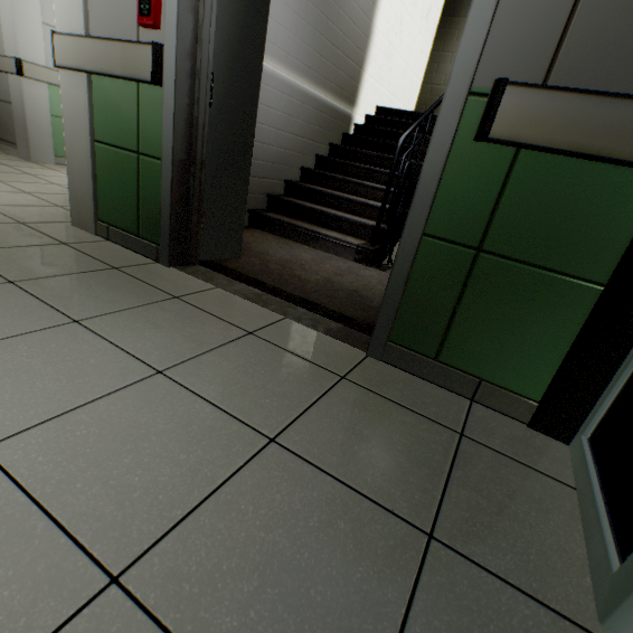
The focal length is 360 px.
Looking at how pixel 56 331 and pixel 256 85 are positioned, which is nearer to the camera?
pixel 56 331

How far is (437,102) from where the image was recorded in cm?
356

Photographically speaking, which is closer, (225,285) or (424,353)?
(424,353)

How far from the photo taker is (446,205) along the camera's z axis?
4.67 feet

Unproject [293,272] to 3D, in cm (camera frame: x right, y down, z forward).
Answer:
(-17, -33, 276)

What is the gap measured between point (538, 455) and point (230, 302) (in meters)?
1.57

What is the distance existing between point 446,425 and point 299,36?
4.05 metres

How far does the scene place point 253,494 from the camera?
0.89m

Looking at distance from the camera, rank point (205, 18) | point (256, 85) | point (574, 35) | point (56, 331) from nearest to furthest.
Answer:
point (574, 35)
point (56, 331)
point (205, 18)
point (256, 85)

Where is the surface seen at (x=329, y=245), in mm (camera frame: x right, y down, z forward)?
(132, -702, 3604)

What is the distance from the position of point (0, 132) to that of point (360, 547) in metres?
6.94

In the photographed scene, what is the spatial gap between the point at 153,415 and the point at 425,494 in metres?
0.83

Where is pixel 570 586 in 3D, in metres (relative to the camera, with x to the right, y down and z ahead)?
(0.61, 0.65, 0.83)

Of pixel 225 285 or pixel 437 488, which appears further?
pixel 225 285

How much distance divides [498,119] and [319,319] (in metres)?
1.20

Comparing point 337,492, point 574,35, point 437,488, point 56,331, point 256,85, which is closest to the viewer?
point 337,492

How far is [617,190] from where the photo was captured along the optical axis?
1159mm

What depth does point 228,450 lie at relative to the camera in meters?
1.01

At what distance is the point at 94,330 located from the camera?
1.44 m

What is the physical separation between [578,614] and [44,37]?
6893 millimetres

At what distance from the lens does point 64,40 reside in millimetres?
2200

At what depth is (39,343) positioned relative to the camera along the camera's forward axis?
4.23 feet

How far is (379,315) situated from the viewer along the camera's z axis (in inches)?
64.8
